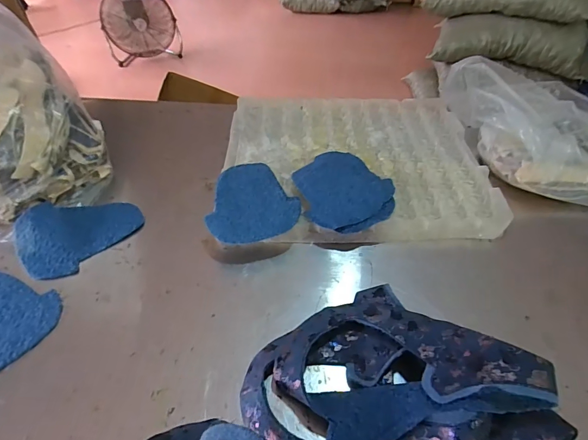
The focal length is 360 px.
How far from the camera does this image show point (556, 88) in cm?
73.2

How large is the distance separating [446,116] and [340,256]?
0.429 metres

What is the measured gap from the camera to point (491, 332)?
0.428m

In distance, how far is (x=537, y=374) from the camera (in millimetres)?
303

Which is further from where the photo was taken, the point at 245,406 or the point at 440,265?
the point at 440,265

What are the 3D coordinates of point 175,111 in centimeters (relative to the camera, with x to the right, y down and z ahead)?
(-24.9, -23.1, 80.0)

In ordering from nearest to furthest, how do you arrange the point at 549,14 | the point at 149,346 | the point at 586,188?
the point at 149,346, the point at 586,188, the point at 549,14

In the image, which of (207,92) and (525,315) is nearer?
(525,315)

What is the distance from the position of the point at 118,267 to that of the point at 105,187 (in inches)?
7.51

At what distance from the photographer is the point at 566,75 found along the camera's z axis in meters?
2.147

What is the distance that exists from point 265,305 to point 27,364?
0.867ft

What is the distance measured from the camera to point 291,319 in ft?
1.478

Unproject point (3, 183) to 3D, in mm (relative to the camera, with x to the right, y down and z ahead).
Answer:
(-394, -49, 537)

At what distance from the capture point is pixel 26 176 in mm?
549

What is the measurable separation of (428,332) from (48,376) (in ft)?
1.359

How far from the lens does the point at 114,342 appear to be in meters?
0.443

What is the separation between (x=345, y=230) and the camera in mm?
509

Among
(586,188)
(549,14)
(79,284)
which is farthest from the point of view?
(549,14)

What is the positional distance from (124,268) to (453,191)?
0.512m

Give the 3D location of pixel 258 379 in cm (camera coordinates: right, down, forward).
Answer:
(-3.5, 16.6, 38.4)

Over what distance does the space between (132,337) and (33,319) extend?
4.93 inches

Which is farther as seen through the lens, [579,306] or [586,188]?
[586,188]

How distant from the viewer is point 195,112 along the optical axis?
0.803 m
